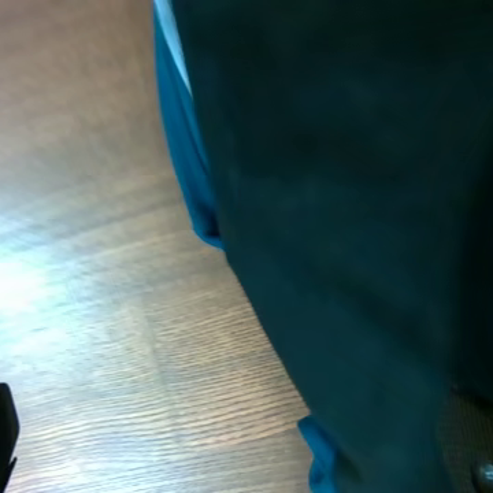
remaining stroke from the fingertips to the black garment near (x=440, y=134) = 7.4 centimeters.
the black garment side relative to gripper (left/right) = Right.
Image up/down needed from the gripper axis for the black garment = Up.
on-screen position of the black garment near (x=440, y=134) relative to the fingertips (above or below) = Above.
